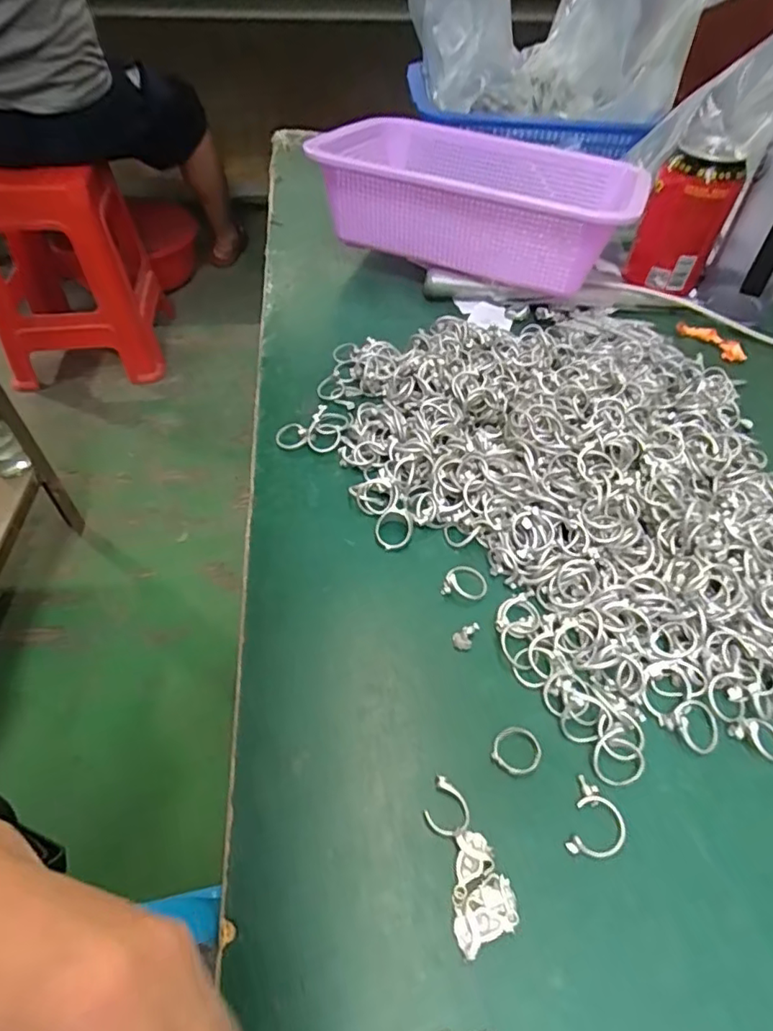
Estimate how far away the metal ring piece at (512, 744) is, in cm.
24.9
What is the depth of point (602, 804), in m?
0.230
